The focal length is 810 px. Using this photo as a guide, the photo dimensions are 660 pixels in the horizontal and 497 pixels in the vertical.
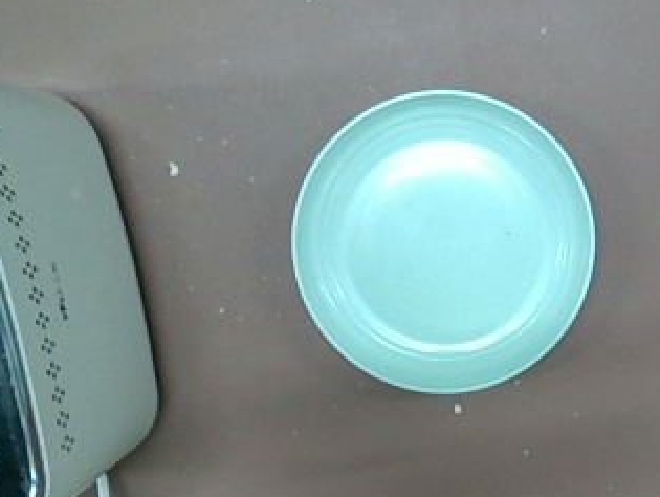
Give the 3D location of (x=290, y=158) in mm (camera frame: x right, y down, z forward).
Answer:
(-25, -60, 563)

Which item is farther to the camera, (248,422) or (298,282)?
(248,422)

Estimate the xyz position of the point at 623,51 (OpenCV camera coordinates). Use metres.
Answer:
(0.194, -0.131, 0.524)

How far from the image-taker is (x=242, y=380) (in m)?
0.58

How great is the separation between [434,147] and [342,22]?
10.3cm

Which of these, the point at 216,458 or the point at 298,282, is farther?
the point at 216,458

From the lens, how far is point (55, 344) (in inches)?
17.66

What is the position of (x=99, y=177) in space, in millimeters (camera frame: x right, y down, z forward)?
(-144, -44, 550)

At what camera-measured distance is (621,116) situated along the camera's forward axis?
0.53 metres

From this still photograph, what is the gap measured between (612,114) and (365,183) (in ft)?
0.56

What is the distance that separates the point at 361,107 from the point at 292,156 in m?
0.06

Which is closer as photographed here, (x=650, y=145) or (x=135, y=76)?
(x=650, y=145)

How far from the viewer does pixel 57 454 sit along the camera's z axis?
0.43 m

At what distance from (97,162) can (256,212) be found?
0.10 metres

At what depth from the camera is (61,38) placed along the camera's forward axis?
0.58 meters

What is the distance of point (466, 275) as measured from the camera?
21.44 inches

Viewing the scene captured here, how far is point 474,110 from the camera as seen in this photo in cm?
52.3

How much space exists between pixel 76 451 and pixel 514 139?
32.0cm

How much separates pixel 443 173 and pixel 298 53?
124mm

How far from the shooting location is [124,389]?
52.6 cm

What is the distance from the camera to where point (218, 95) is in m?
0.57
